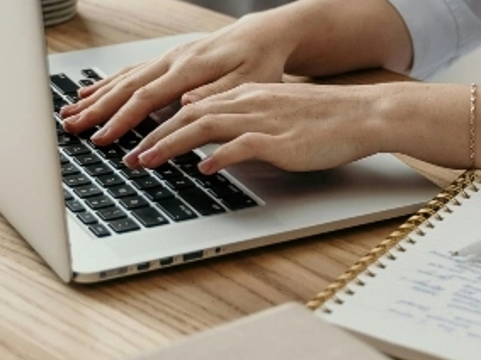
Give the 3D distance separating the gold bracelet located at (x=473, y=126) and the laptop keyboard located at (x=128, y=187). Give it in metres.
0.24 meters

